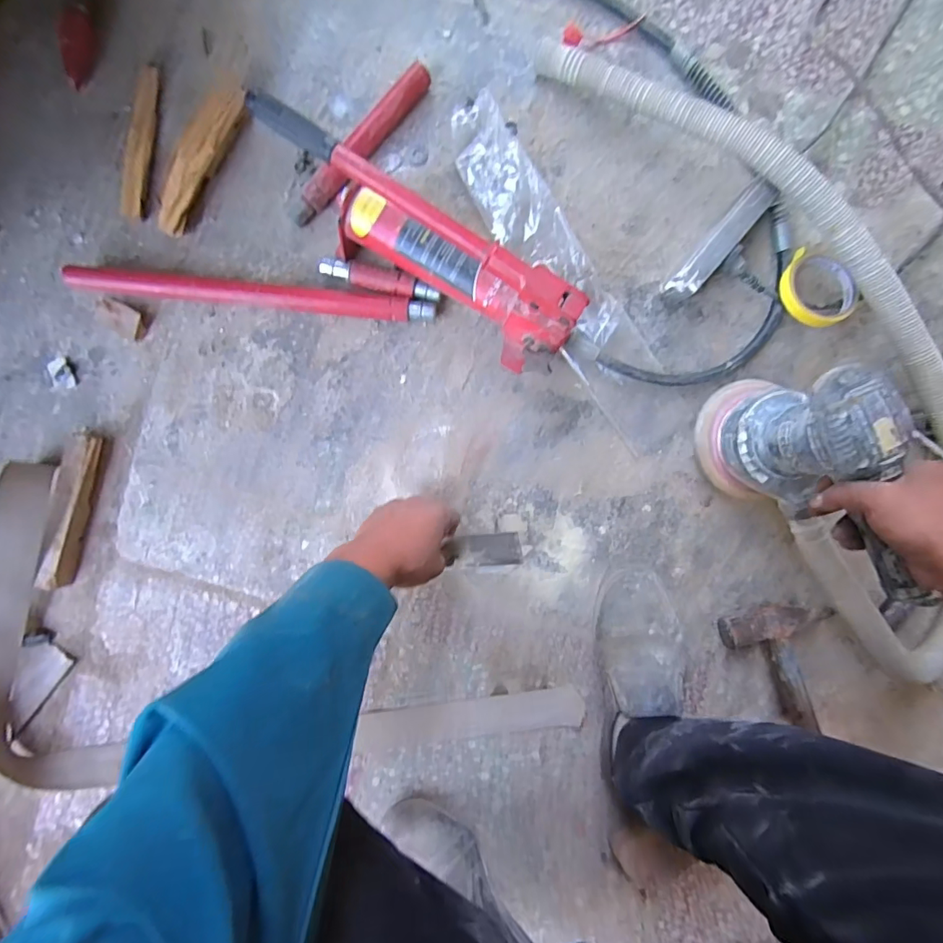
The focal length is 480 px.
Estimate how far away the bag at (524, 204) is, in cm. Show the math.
Opposite edges: (456, 109), (599, 349)
Physical span ≈ 34.8 cm
Span in pixels = sqrt((599 - 456)^2 + (349 - 109)^2) = 279 px
Depth = focal length * physical span / span in pixels = 480 * 34.8 / 279 = 59.9 cm
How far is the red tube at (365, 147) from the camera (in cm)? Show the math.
Opposite edges: (427, 69), (295, 217)
Physical span ≈ 24.6 cm
Span in pixels = sqrt((427 - 295)^2 + (217 - 69)^2) = 198 px
Depth = focal length * physical span / span in pixels = 480 * 24.6 / 198 = 59.6 cm
